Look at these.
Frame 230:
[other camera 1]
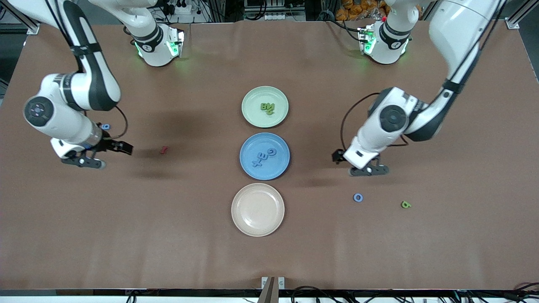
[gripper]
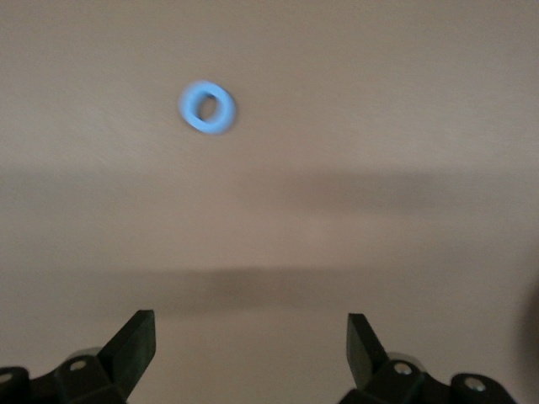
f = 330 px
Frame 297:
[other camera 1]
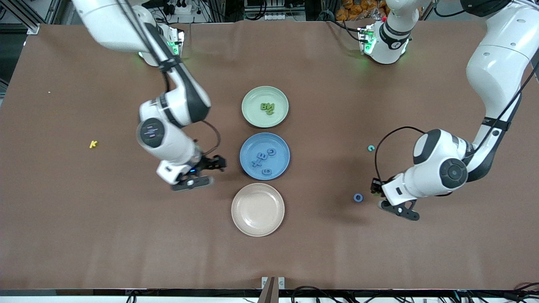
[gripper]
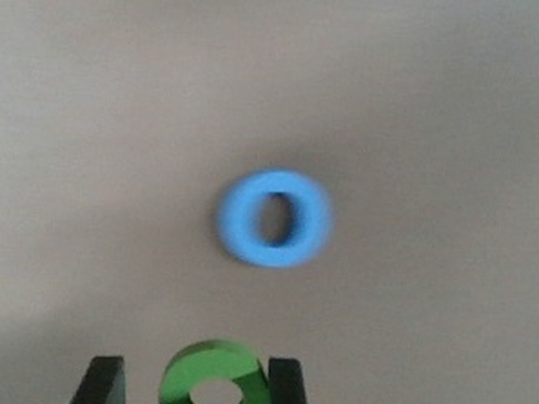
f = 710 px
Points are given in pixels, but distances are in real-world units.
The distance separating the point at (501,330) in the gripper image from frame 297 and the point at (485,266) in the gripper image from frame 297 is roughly 25 millimeters.
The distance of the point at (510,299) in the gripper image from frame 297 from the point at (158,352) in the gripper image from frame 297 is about 125 millimeters.
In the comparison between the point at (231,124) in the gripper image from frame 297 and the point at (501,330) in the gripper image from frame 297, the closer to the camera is the point at (231,124) in the gripper image from frame 297.
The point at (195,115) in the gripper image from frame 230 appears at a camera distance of 219 millimeters.
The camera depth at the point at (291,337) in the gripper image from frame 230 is 251 millimeters.
